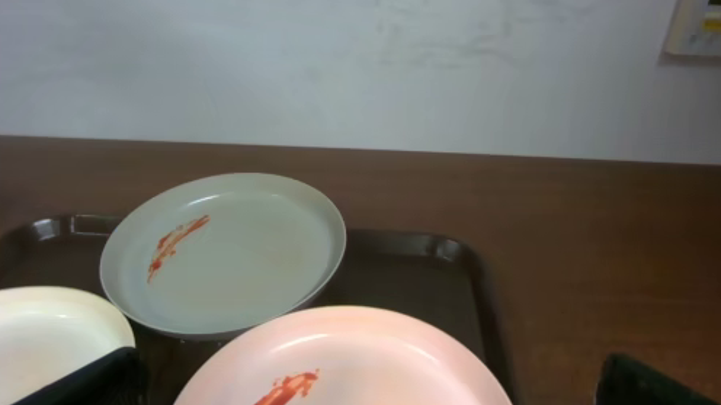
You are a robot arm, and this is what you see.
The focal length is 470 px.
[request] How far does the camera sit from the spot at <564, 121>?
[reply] 60.1 centimetres, roughly.
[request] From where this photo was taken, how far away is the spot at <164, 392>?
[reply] It's about 28.9 centimetres away.
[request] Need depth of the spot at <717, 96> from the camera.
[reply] Maybe 57.5 centimetres.
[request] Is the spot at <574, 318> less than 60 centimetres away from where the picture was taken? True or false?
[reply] True
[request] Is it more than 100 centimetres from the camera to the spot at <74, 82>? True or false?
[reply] False
